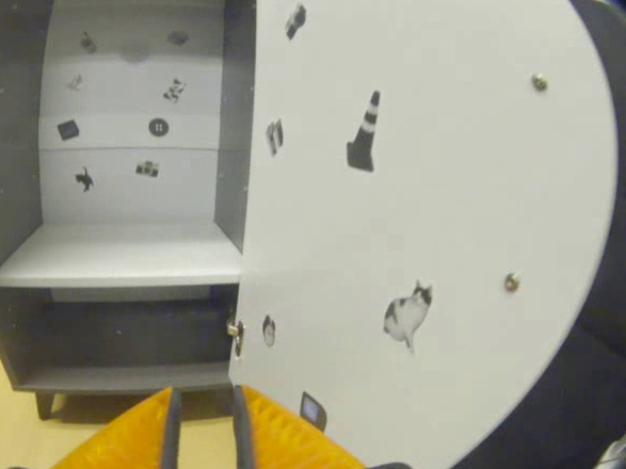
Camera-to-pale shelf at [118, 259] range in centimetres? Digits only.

40.6

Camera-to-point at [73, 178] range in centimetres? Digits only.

53.1

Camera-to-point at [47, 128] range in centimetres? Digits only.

48.1

